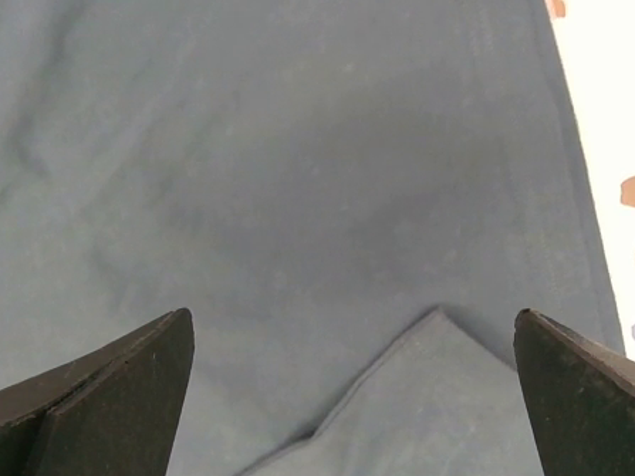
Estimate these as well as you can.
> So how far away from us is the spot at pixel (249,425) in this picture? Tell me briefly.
Depth: 248 mm.
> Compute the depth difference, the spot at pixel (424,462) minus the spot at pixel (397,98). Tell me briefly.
Around 40 mm deeper.
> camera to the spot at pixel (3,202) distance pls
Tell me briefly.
Roughly 229 mm from the viewpoint.
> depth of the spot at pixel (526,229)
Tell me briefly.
Roughly 216 mm.
